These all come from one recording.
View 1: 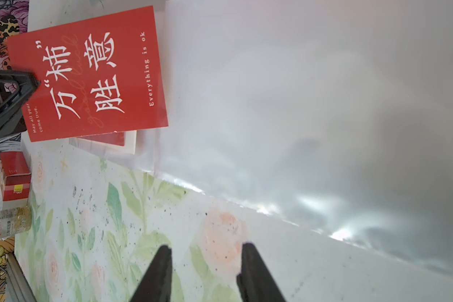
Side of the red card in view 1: left.
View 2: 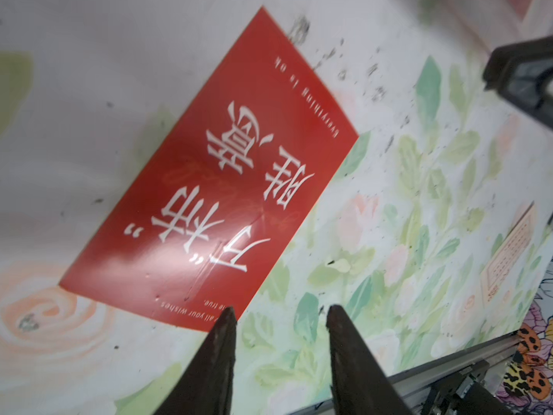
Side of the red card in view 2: left.
